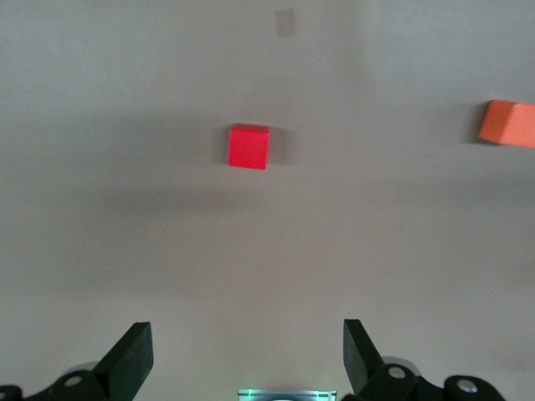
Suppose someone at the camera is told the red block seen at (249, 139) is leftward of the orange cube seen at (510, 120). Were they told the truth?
yes

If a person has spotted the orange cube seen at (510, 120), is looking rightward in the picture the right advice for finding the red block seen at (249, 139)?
no

